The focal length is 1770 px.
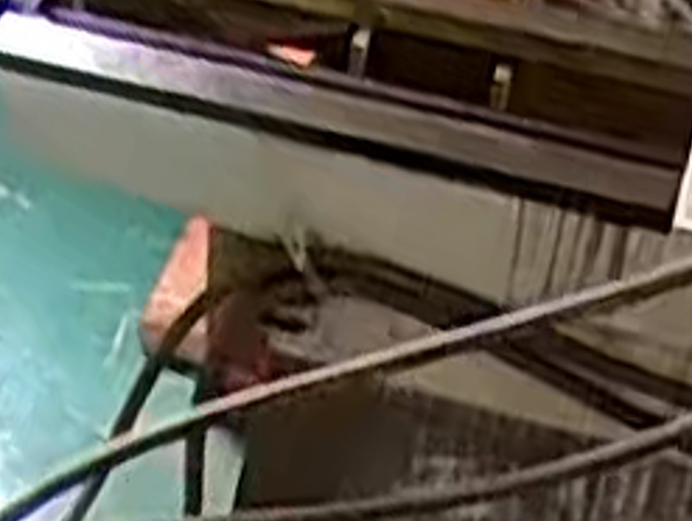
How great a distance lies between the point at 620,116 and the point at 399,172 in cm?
37.4

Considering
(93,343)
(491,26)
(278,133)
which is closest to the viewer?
(278,133)

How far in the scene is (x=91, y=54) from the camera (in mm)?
1554

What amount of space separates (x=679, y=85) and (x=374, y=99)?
1.088 ft

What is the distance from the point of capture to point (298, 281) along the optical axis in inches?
64.14

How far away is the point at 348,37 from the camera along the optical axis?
5.561 ft

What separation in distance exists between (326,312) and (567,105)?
33.2cm

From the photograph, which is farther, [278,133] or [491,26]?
[491,26]

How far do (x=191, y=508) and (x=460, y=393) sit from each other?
266 mm

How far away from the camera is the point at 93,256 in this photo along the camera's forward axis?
7.844ft

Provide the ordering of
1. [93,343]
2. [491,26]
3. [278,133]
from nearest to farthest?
[278,133] < [491,26] < [93,343]

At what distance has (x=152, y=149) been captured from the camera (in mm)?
1582

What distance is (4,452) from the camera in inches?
79.12

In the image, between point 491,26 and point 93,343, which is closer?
point 491,26

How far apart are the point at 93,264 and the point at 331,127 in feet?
3.187

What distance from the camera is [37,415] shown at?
211.1 centimetres

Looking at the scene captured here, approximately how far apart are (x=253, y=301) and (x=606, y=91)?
1.303 feet

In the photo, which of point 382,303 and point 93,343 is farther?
point 93,343

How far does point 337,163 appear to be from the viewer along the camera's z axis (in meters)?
1.472

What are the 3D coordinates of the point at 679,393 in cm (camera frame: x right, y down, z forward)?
(29.3, 11.7, 158.1)

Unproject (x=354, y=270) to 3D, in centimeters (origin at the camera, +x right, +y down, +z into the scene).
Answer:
(0.7, 0.9, 160.4)

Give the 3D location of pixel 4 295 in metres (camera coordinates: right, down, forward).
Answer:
(-0.439, 0.045, 2.253)

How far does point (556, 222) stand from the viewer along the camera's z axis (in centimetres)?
145.3
